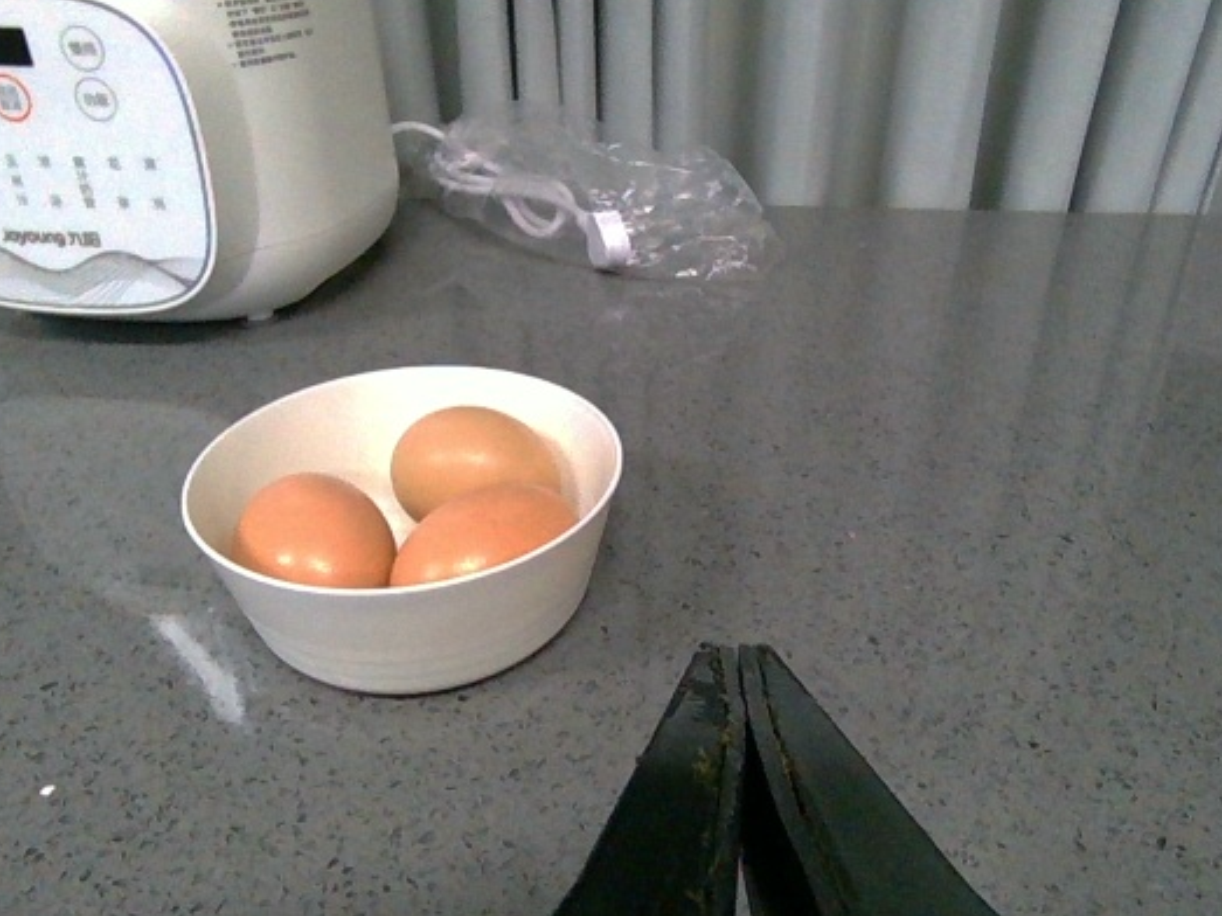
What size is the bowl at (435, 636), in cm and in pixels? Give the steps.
Physical span ≈ 10.5 cm
Edge pixels: (188, 529), (601, 529)
Span in pixels = 601 - 188 = 413 px
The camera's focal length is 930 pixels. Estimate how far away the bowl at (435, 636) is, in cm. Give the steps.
Distance = focal length * physical span / span in pixels = 930 * 10.5 / 413 = 23.6 cm
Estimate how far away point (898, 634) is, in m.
0.270
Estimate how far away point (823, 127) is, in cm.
65.6
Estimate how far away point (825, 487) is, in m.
0.339
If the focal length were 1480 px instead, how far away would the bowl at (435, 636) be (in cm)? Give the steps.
Distance = focal length * physical span / span in pixels = 1480 * 10.5 / 413 = 37.6 cm
